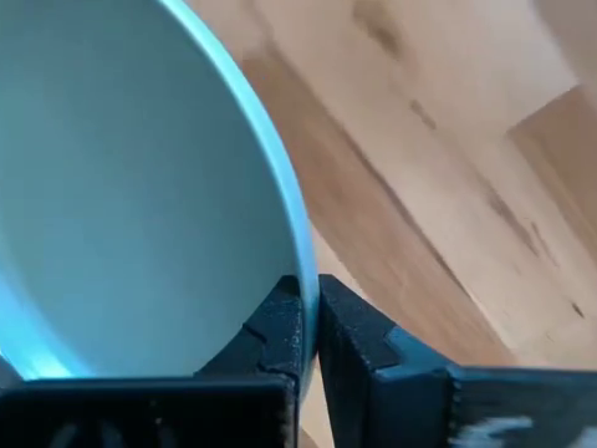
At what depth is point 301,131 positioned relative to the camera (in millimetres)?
205

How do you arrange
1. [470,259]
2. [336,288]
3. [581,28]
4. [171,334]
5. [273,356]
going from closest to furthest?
[273,356]
[336,288]
[171,334]
[581,28]
[470,259]

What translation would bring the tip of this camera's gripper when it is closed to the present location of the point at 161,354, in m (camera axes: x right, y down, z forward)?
(-0.053, 0.028, 0.034)

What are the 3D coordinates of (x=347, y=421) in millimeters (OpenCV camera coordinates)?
(9, 36, 75)

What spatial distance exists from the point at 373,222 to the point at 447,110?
6.4 cm

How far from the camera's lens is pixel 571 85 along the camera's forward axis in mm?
182

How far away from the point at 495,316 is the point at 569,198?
0.07 meters

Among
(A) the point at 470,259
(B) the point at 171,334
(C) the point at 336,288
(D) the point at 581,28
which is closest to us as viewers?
(C) the point at 336,288

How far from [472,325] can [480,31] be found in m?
0.15

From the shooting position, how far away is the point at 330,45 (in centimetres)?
19.1

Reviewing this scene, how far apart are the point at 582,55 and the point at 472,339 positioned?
5.69 inches

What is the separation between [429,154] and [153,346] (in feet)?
0.49

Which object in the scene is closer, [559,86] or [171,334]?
[171,334]

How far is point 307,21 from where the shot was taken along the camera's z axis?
0.19 m

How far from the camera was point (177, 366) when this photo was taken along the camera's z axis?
14.1 centimetres

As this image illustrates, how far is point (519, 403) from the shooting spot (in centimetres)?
3.6

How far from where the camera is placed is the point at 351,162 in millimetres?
206

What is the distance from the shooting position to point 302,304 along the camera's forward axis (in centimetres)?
8.7

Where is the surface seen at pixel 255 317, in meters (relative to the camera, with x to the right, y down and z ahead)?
(-0.008, 0.018, 0.077)

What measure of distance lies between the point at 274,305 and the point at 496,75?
0.527 feet

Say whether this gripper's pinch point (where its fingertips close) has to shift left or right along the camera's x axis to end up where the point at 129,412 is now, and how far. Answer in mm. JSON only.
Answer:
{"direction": "left", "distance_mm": 17}

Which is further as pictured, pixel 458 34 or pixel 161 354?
pixel 458 34

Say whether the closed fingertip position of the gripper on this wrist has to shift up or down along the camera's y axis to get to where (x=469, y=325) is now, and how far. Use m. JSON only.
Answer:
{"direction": "down", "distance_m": 0.036}

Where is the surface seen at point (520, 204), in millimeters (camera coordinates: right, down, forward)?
(106, -9, 201)

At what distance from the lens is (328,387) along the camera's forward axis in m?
0.09

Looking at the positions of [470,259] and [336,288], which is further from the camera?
[470,259]

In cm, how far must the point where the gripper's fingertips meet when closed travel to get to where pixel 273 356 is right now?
4.7
